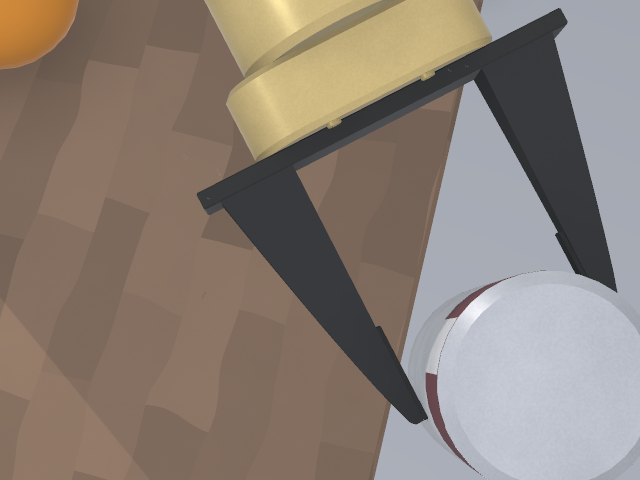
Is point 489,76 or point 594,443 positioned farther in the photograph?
point 489,76

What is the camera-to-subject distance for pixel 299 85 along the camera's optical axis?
0.47 meters

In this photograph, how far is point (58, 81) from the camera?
2.082 ft

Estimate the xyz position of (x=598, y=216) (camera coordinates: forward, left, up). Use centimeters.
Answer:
(48.2, -9.1, 0.8)

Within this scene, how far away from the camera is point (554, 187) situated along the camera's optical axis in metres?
0.48

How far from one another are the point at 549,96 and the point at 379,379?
108 mm

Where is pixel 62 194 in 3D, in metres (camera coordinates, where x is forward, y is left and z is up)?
(0.613, 0.107, 0.019)

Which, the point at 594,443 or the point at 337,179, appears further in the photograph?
the point at 337,179

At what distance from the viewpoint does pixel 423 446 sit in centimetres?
134.1

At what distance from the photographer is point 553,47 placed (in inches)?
18.92

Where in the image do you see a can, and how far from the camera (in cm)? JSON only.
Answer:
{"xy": [533, 378], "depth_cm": 42.2}

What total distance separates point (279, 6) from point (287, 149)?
0.153 ft

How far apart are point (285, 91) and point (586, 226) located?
0.11 m

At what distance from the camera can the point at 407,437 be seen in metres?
1.34

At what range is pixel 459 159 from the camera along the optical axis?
1.46 meters

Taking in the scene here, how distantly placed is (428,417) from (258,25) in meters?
0.14

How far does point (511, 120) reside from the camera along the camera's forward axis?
48.0 centimetres

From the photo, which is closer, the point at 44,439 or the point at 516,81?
the point at 516,81
